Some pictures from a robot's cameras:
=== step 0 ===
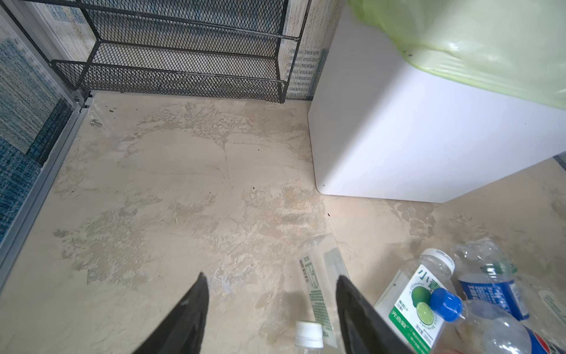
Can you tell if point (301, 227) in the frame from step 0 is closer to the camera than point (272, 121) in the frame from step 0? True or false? true
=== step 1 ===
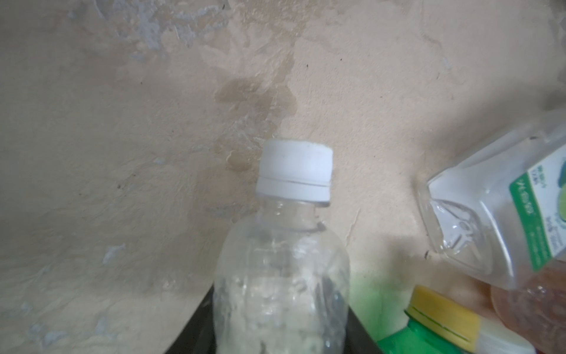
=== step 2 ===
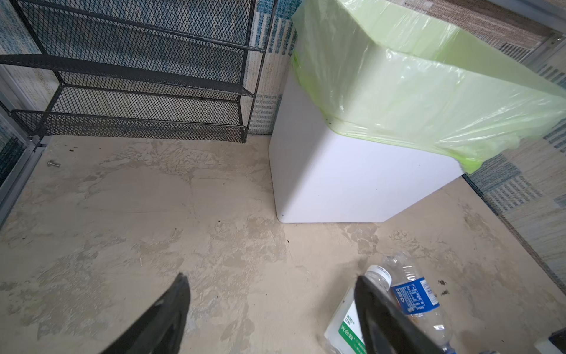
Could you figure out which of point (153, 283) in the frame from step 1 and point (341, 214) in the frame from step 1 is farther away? point (341, 214) in the frame from step 1
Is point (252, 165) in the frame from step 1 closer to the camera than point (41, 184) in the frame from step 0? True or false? true
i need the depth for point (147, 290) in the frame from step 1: approx. 0.109 metres
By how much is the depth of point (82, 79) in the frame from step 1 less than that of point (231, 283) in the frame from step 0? 0.168 metres
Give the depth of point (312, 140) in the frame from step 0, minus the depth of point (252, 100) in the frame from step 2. -0.085 metres
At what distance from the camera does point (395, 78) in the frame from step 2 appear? approx. 0.169 metres
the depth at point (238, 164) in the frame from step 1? approx. 0.118 metres
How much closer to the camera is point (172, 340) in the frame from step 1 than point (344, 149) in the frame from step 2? 0.122 metres
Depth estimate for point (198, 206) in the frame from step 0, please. approx. 0.315 metres
